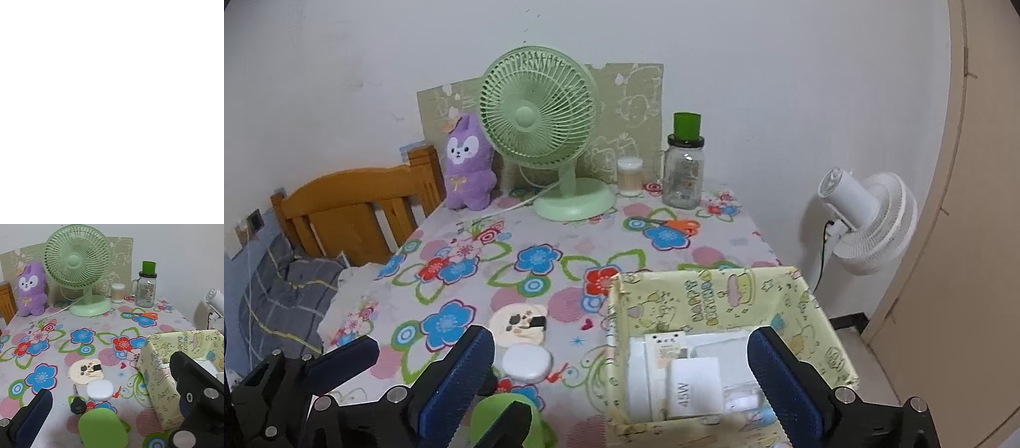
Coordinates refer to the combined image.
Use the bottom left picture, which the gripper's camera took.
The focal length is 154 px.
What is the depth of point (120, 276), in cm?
64.8
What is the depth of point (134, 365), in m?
0.362
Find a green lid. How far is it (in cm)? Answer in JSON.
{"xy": [149, 268], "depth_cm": 51.0}
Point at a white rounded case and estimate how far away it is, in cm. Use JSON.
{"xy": [100, 390], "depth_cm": 28.6}
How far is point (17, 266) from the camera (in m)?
0.502
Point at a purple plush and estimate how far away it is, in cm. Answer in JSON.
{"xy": [31, 292], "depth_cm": 50.6}
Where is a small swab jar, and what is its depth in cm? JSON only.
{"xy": [118, 293], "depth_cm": 61.6}
